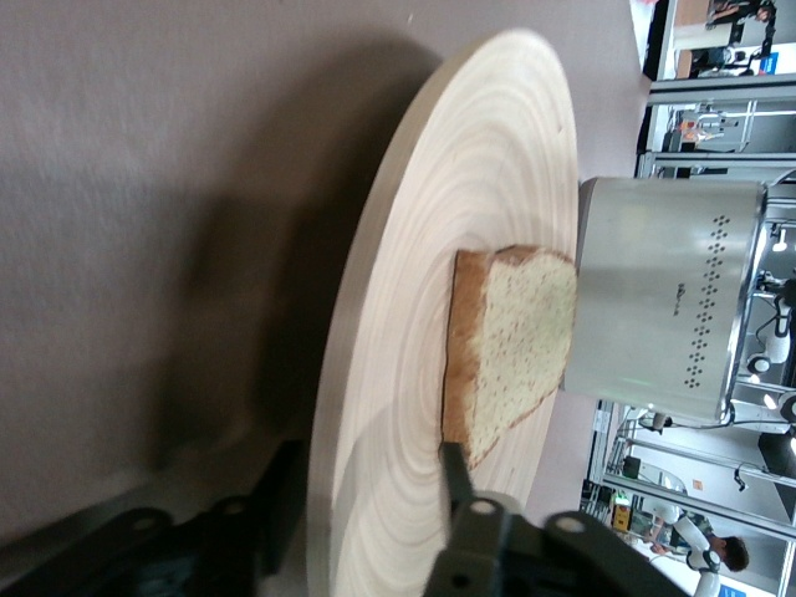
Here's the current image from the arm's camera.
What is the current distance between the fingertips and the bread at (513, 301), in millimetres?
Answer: 132 millimetres
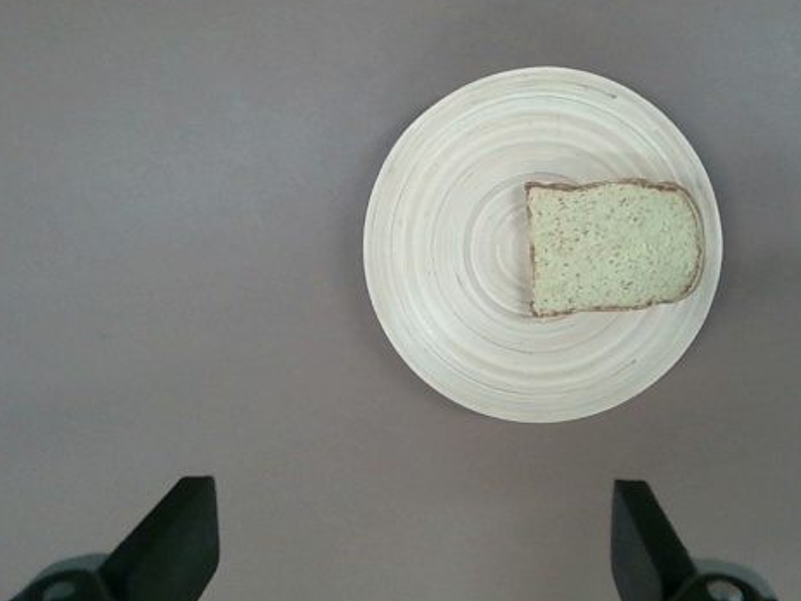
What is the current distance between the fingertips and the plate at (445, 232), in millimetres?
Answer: 439 millimetres
